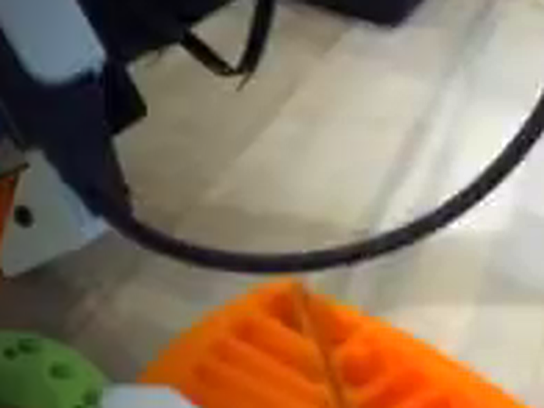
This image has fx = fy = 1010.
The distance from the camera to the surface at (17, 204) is 0.429 meters.
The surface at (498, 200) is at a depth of 0.627 meters.
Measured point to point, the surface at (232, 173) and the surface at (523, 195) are 0.175 meters apart.
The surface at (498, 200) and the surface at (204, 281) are 0.213 meters apart.
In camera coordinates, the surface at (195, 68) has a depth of 0.698 meters.
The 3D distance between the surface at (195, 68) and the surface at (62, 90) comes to 0.447 meters.
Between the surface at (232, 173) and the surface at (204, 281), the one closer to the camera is the surface at (204, 281).
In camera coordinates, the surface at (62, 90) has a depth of 0.255 meters.
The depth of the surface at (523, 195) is 0.641 meters.
